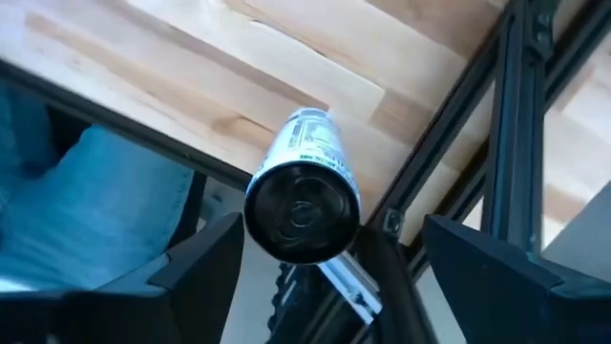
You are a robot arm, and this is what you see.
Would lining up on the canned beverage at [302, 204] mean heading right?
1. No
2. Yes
1.
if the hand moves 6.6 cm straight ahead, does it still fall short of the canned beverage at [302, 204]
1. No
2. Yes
1.
